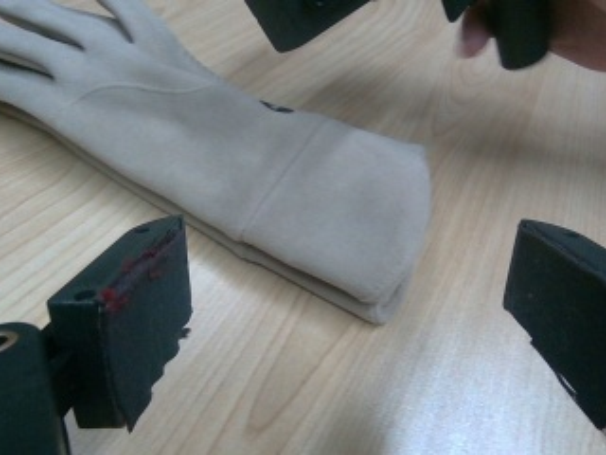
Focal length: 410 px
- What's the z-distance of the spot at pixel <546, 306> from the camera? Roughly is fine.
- Looking through the camera, the spot at pixel <546, 306> is about 3 in away.
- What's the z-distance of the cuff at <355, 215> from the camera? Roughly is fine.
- Looking through the camera, the cuff at <355, 215> is about 6 in away.
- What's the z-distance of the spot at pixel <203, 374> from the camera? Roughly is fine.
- Looking through the camera, the spot at pixel <203, 374> is about 5 in away.
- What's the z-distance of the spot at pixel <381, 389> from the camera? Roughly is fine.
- Looking through the camera, the spot at pixel <381, 389> is about 5 in away.
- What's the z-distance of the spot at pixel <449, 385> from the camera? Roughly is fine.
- Looking through the camera, the spot at pixel <449, 385> is about 5 in away.
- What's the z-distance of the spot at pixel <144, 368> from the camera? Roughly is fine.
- Looking through the camera, the spot at pixel <144, 368> is about 3 in away.
